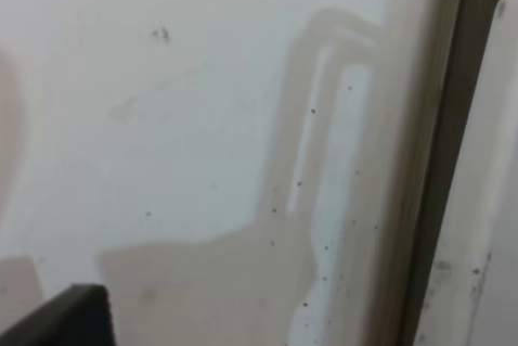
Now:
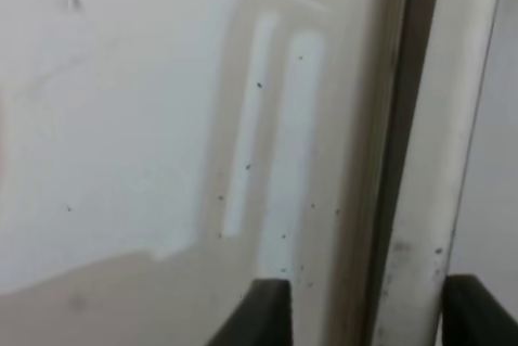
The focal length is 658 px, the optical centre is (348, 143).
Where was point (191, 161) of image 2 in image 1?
[252, 176]
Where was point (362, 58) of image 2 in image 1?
[404, 89]
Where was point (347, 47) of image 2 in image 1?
[391, 79]
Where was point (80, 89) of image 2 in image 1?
[166, 110]
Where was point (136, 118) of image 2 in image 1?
[209, 137]
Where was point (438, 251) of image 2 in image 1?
[475, 271]
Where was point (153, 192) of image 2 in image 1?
[219, 202]
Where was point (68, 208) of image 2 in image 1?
[150, 213]
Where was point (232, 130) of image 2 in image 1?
[288, 150]
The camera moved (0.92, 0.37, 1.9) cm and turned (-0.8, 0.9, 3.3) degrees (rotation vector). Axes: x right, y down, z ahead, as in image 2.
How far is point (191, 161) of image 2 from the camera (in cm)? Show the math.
Match in image 1: (252, 176)
Lens distortion: small
With the camera's turn undone = (252, 176) rotated by (0.8, -0.9, -3.3) degrees = (243, 173)
Disparity in x = 243 - 191 = 52 px
Pixels from centre = 243 - 348 = -105 px
Depth = (focal length × move right - pixels from centre × move ahead) / disparity = (658 × 0.92 - (-105) × 1.9) / 52 = (605.36 - (-199.5)) / 52 = 804.86 / 52 = 15.5 cm
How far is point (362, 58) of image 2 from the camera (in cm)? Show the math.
Match in image 1: (404, 89)
Lens distortion: small
With the camera's turn undone = (404, 89) rotated by (0.8, -0.9, -3.3) degrees = (390, 77)
Disparity in x = 390 - 362 = 28 px
Pixels from centre = 390 - 348 = 42 px
Depth = (focal length × move right - pixels from centre × move ahead) / disparity = (658 × 0.92 - 42 × 1.9) / 28 = (605.36 - 79.8) / 28 = 525.56 / 28 = 18.8 cm
